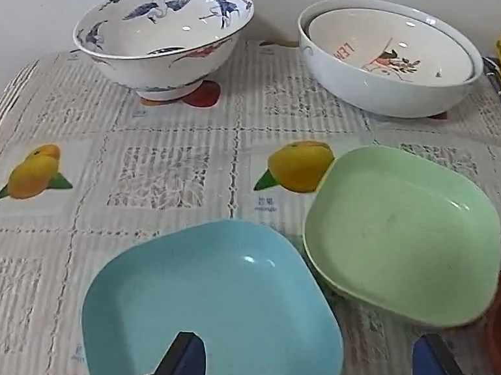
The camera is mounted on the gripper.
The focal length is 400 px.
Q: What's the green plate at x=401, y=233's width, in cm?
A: 14.5 cm
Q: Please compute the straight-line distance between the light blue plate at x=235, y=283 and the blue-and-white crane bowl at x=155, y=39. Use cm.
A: 31.4 cm
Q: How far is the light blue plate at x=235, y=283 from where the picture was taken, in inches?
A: 10.0 in
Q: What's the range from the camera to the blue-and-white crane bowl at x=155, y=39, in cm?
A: 38.9 cm
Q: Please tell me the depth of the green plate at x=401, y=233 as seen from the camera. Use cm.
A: 30.7 cm
